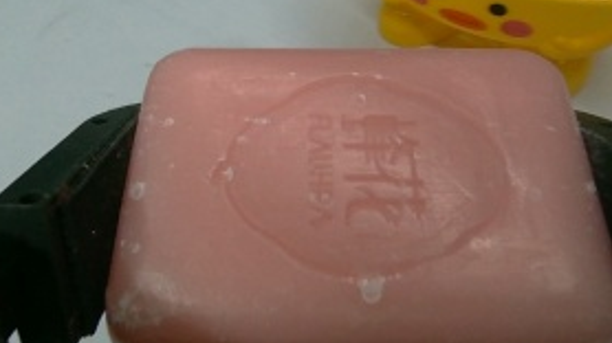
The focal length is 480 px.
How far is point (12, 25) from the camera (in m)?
0.258
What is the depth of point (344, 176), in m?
0.073
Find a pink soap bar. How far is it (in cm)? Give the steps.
Position in the image: (362, 220)
Endpoints: (125, 201), (598, 205)
Size in the image = √((598 - 125)² + (205 - 201)²) = 473 px
Physical size ≈ 7.3 cm
Depth = focal length · physical size / size in the image = 480 · 7.3 / 473 = 7.4 cm
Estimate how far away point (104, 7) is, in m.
0.255
